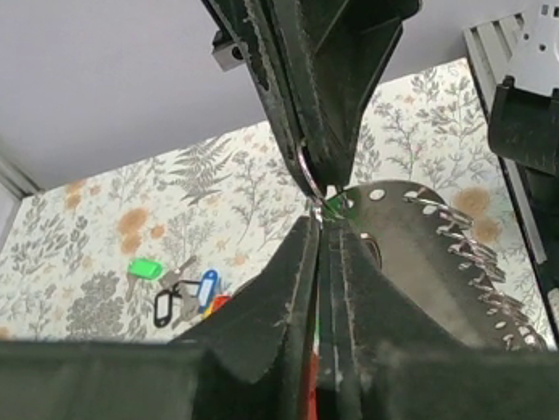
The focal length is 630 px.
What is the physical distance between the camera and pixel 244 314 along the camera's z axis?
3.54 inches

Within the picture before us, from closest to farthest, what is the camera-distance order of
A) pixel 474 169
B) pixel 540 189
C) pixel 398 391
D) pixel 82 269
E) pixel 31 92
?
1. pixel 398 391
2. pixel 540 189
3. pixel 474 169
4. pixel 82 269
5. pixel 31 92

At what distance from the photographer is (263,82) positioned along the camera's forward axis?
0.527ft

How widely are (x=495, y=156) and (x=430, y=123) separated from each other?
102 mm

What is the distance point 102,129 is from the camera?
970 mm

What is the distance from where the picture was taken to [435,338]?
80 millimetres

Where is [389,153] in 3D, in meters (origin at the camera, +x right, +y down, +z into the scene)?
(0.131, -0.067, 0.737)

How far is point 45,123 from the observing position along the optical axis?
96.4 cm

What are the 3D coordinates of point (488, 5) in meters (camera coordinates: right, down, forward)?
(0.277, -0.271, 0.790)

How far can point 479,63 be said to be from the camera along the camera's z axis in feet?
2.522

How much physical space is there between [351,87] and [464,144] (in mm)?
546

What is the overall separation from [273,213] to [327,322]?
67.2 centimetres

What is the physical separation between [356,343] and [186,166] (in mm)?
827

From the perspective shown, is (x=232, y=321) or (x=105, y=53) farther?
(x=105, y=53)

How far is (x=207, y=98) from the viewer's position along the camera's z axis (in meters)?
0.921

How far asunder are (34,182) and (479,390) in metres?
1.103

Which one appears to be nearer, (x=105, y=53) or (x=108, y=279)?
(x=108, y=279)

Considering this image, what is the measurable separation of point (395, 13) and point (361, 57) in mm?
23

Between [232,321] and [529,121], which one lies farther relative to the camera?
[529,121]

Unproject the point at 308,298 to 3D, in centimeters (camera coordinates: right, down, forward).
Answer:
(0.5, 1.3, 9.6)

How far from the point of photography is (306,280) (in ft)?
0.339

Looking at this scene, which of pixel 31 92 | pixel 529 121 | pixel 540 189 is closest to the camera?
pixel 529 121

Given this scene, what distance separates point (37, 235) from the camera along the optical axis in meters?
0.934
